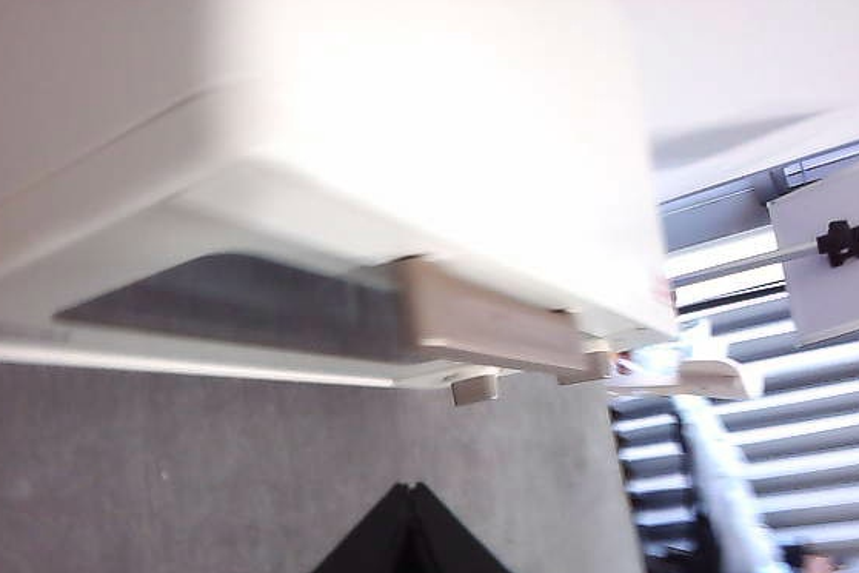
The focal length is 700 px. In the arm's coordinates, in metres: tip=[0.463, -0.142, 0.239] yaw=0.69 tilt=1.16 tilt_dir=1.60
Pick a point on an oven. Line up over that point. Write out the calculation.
Oven: pixel (368, 134)
Going straight down, the gripper lands: left of the image
Offset right in the image ≈ -0.008 m, ignoring height (the point only appears right of the landing spot because of the viewpoint)
Offset up in the image ≈ 0.091 m
Image right, in the arm's axes = (cos(yaw), sin(yaw)) = (cos(0.69), sin(0.69)) = (0.771, 0.637)
Image up, in the arm's axes = (-sin(yaw), cos(yaw)) = (-0.637, 0.771)
Move = offset right × image right + offset up × image up = -0.008 × (0.771, 0.637) + 0.091 × (-0.637, 0.771) = (-0.064, 0.065) m
Target = tip + move = (0.463, -0.142) + (-0.064, 0.065) = (0.399, -0.077) m
Distance to move = √((-0.064)² + 0.065²) = 0.091 m
Already lined up (within 0.02 m)? 0.091 ≥ 0.02, so no
